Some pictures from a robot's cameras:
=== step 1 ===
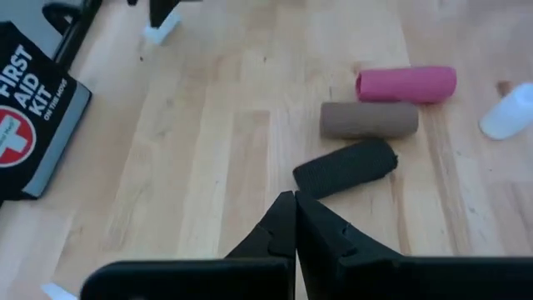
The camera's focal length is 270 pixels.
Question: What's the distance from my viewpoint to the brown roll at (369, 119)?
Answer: 297 millimetres.

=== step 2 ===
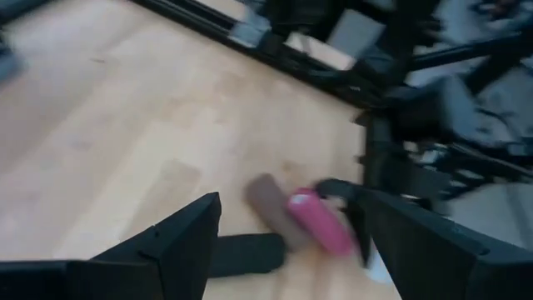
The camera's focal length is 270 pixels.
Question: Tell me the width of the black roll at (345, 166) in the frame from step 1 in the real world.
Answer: 42 millimetres.

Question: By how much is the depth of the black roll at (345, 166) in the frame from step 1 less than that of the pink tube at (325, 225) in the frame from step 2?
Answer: 60 millimetres.

